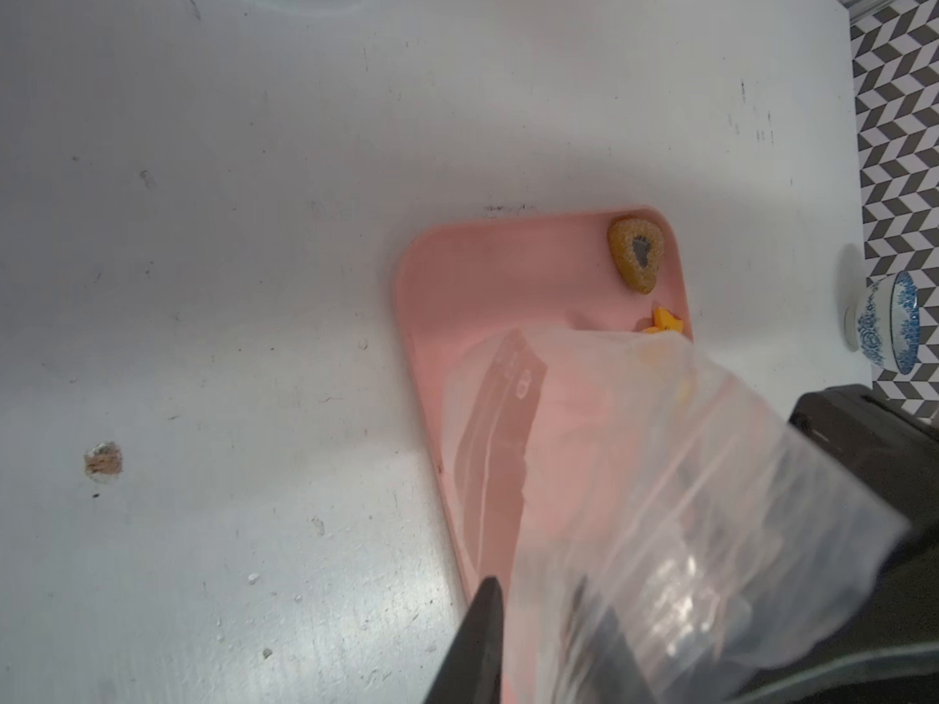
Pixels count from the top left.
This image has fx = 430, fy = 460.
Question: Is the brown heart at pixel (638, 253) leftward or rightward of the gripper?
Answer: Right.

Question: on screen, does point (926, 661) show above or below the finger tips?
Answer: Below.

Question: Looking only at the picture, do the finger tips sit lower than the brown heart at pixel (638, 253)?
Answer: Yes.

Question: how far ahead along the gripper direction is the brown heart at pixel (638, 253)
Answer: 24.5 cm.

